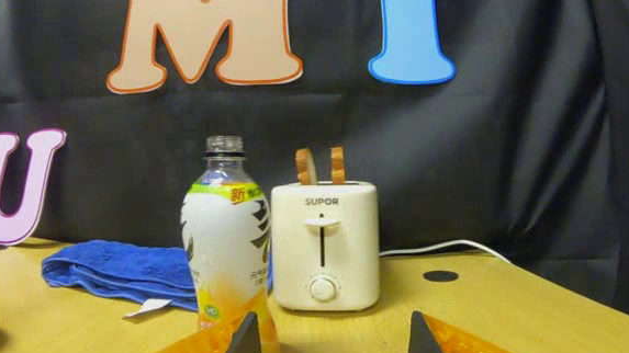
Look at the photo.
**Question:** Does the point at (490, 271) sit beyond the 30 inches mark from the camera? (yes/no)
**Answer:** No.

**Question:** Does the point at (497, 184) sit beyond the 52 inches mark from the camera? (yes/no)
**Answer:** No.

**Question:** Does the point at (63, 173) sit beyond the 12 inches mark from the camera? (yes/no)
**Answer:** Yes.

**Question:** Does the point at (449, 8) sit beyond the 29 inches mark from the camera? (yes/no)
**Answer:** No.

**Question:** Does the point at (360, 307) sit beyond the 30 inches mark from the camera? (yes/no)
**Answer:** No.

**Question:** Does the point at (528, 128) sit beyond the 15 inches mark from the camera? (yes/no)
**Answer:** Yes.

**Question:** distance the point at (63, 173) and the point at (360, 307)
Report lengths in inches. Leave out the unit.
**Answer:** 26.0

